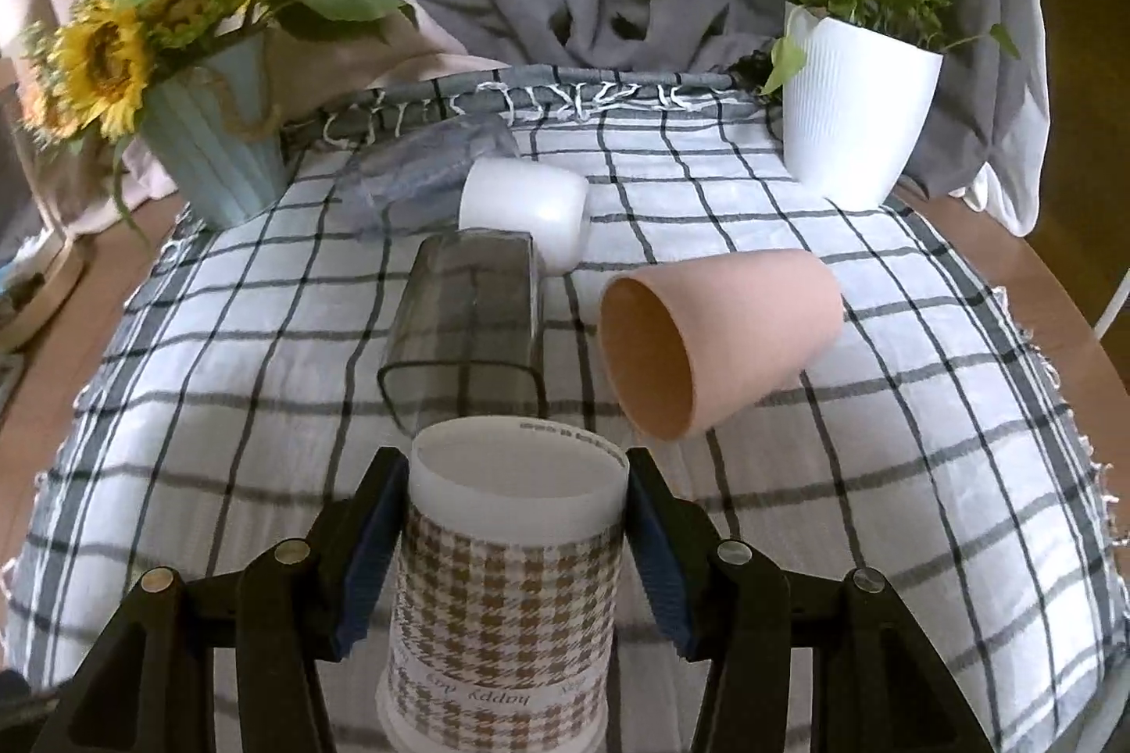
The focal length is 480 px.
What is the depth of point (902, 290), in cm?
25.0
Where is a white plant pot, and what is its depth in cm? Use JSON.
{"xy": [858, 100], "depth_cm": 25.2}
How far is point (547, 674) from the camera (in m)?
0.078
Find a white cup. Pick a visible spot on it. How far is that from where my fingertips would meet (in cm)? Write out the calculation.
Where the fingertips would meet: at (515, 468), depth ≈ 12.9 cm
White cup: at (511, 195), depth ≈ 24.8 cm
Forward = object depth - fingertip depth = 24.8 - 12.9 = 11.9 cm
Right of the fingertips ≈ -0.1 cm
Down from the fingertips ≈ -11.1 cm
Total distance = √(forward² + right² + down²) = √(11.9² + (-0.1)² + (-11.1)²) = 16.3 cm
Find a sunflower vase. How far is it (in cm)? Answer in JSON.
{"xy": [212, 122], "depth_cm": 30.5}
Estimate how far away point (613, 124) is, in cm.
42.6
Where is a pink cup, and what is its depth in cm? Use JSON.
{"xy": [702, 337], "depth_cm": 15.9}
